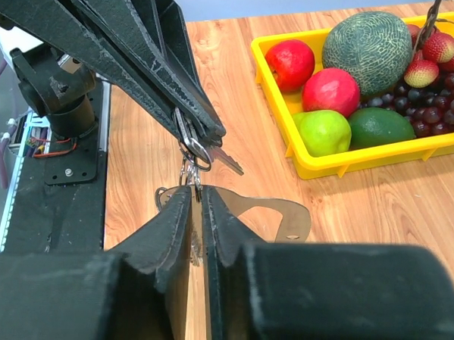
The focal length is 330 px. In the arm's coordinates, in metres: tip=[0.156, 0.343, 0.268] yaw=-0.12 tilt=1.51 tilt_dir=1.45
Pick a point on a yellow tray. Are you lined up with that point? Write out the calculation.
Yellow tray: pixel (421, 148)
Going straight down, the gripper lands at: (191, 310)
Offset right in the picture ≈ 0.279 m
Offset up in the picture ≈ 0.169 m
Picture right, in the arm's axes = (cos(yaw), sin(yaw)) = (cos(-0.12), sin(-0.12)) = (0.993, -0.120)
Picture up, in the arm's axes = (-sin(yaw), cos(yaw)) = (0.120, 0.993)
Move = offset right × picture right + offset up × picture up = 0.279 × (0.993, -0.120) + 0.169 × (0.120, 0.993) = (0.297, 0.134) m
Target = tip + move = (0.156, 0.343) + (0.297, 0.134) = (0.453, 0.477) m
Distance to move = √(0.297² + 0.134²) = 0.326 m
Lined up (within 0.02 m)? 0.326 ≥ 0.02, so no
